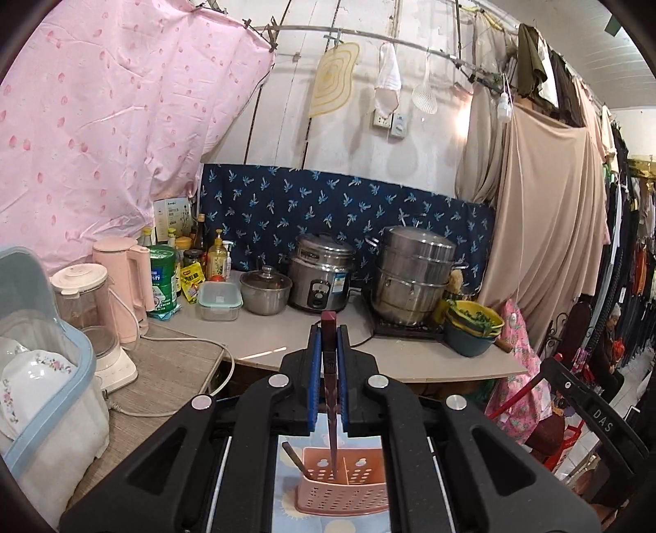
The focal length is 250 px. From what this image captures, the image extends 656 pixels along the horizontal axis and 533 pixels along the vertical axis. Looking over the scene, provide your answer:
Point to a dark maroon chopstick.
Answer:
(331, 394)

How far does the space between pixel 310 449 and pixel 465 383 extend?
809 millimetres

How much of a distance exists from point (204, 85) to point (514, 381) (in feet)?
5.630

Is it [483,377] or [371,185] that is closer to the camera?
[483,377]

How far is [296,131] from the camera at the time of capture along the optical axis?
1.089 meters

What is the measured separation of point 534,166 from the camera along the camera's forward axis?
34.86 inches

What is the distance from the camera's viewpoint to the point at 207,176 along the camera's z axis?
103.2 cm

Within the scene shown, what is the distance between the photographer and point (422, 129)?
43.61 inches

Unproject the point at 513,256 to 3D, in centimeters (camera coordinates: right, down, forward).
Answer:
(91.8, -4.4, 100.7)

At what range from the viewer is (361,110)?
107.1cm

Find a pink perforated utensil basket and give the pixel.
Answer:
(342, 488)

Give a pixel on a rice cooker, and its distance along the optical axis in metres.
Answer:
(322, 279), 0.875 metres

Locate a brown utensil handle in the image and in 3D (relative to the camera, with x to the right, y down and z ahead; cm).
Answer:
[293,455], at (-3.9, 21.2, 22.1)

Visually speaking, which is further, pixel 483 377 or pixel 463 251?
pixel 463 251

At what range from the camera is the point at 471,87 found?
989mm

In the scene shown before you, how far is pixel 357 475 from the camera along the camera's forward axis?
305 mm

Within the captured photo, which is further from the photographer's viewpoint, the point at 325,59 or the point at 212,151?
the point at 212,151

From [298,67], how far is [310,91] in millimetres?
162

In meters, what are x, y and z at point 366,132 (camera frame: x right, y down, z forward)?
(0.186, -0.654, 1.104)

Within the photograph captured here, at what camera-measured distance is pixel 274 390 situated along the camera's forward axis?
0.069 metres

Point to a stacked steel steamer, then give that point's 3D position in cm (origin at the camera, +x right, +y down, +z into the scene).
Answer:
[416, 275], at (28.7, 3.1, 78.8)

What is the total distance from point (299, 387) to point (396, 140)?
1.289 metres
